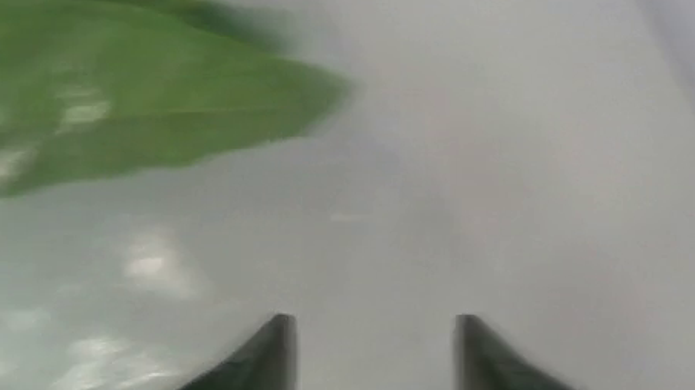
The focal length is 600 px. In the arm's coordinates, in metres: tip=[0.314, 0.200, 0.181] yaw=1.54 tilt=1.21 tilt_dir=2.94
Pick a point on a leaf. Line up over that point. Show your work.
Leaf: pixel (85, 91)
Where the gripper would land: (231, 381)
Gap right in the picture ≈ -0.087 m
Gap up in the picture ≈ 0.148 m
Picture right, in the arm's axes = (cos(yaw), sin(yaw)) = (cos(1.54), sin(1.54)) = (0.031, 1.000)
Picture up, in the arm's axes = (-sin(yaw), cos(yaw)) = (-1.000, 0.031)
Move = gap right × picture right + gap up × picture up = -0.087 × (0.031, 1.000) + 0.148 × (-1.000, 0.031) = (-0.151, -0.082) m
New position = tip + move = (0.314, 0.200) + (-0.151, -0.082) = (0.163, 0.118) m
Length of the move = √((-0.151)² + (-0.082)²) = 0.172 m
Lined up to begin with (within 0.02 m)? 0.172 ≥ 0.02, so no
